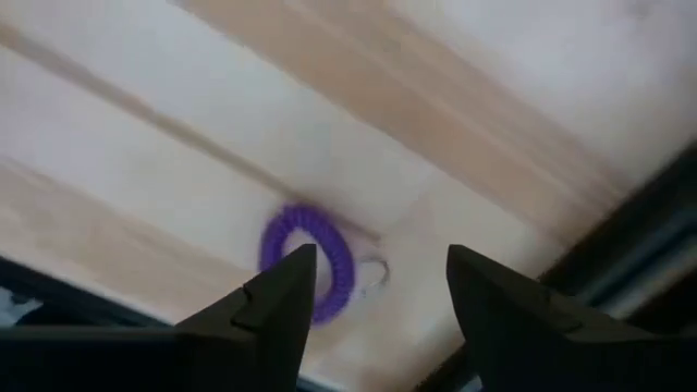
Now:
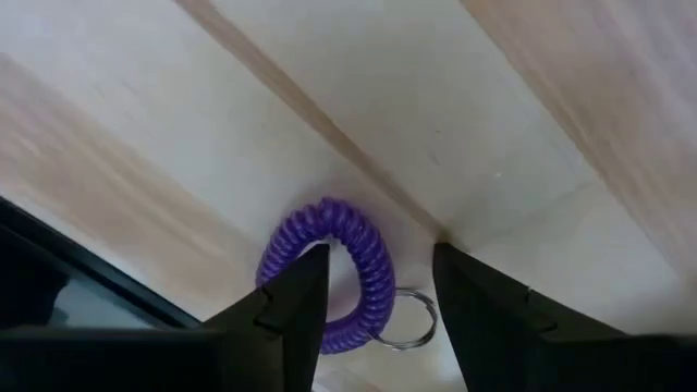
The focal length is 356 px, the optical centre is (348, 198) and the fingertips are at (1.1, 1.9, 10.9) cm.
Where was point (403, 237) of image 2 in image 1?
[346, 222]
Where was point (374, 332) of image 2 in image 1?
[346, 300]
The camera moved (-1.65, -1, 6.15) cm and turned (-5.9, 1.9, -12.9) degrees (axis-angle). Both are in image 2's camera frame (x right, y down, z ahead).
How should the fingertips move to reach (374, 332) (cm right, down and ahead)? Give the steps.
Match in image 1: (346, 300)
Lens distortion: small
Corrected for the turn = (346, 300) rotated by (5.9, -1.9, 12.9) degrees = (316, 258)
Disparity in y = 258 - 332 = -74 px
Pixels from centre = 258 - 198 = 60 px
Depth = (focal length × move down - pixels from centre × move ahead) / disparity = (356 × (-1) - 60 × 6.15) / (-74) = (-356 - 369) / (-74) = -725 / (-74) = 9.8 cm
Right of the camera = (x - centre x) × depth / focal length = (374 - 348) × 9.8 / 356 = 0.7 cm
Down from the camera = (y - centre y) × depth / focal length = (332 - 198) × 9.8 / 356 = 3.7 cm
Offset = (right, down, depth) - fingertips = (0.7, 3.7, 9.8) - (1.1, 1.9, 10.9) = (-0.4, 1.8, -1.1) cm
Would closing now pinch that exact spot? maybe
